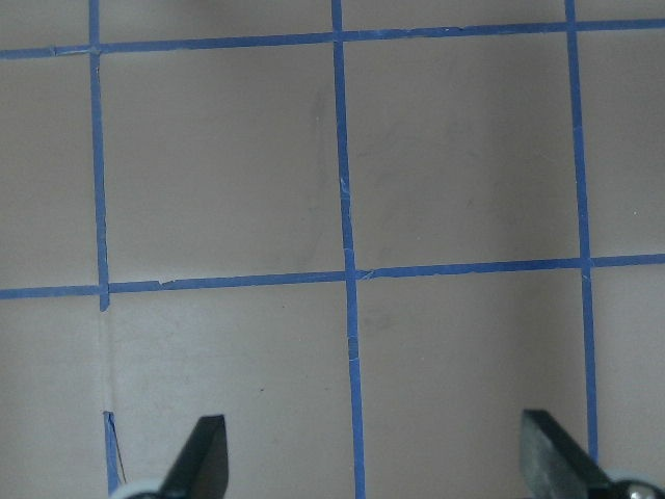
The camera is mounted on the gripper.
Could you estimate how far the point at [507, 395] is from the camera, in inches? Approximately 19.2in.
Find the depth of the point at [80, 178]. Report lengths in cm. 47.9cm.
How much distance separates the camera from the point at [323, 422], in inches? Its depth is about 19.1in.
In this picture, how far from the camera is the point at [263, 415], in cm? I'd estimate 48.3cm.
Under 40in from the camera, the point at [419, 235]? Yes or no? yes
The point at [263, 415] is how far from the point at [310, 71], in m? Approximately 0.347m.
